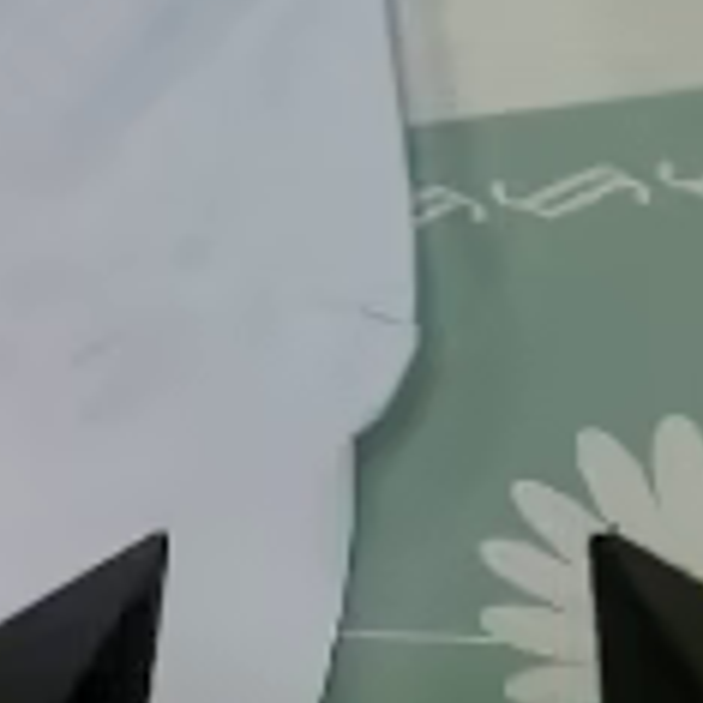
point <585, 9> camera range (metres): 0.269
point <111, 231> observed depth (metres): 0.342
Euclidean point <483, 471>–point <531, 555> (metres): 0.024
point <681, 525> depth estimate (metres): 0.312
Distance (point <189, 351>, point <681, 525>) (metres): 0.128
